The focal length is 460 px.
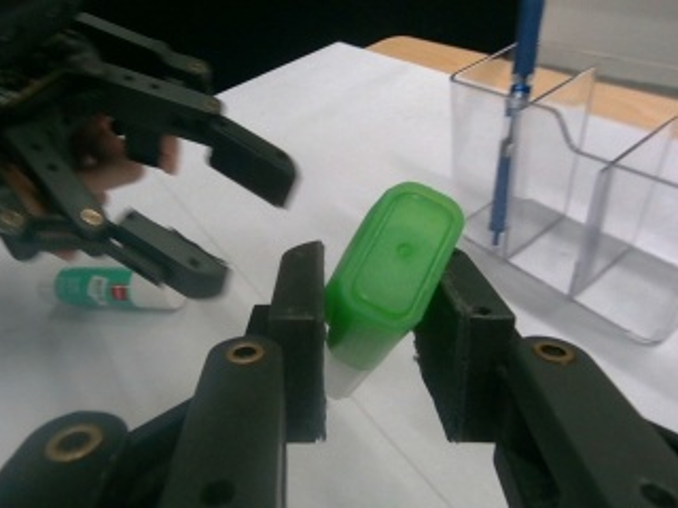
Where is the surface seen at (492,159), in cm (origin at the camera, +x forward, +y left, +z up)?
(23.4, -7.7, 4.8)

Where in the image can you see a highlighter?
(395, 265)

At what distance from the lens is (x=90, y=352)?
0.270 meters

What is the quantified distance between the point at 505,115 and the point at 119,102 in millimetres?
167

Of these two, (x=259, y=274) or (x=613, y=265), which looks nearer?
(x=613, y=265)

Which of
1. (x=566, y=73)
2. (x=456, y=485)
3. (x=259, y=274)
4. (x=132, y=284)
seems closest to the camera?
(x=456, y=485)

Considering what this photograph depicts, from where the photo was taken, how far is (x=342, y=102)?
0.462 m

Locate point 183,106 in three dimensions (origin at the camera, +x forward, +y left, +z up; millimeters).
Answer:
(182, 62, 59)

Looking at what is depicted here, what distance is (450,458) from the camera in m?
0.193

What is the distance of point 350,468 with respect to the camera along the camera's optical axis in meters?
0.196

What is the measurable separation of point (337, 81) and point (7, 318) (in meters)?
0.376

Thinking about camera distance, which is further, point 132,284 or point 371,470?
point 132,284

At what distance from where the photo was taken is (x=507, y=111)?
0.210 metres

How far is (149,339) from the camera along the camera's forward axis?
10.62 inches

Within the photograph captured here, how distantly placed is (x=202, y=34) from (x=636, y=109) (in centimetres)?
111.0

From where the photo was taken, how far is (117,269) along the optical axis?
0.282 metres

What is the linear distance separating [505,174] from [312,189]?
16.4 centimetres

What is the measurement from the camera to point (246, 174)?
0.192m
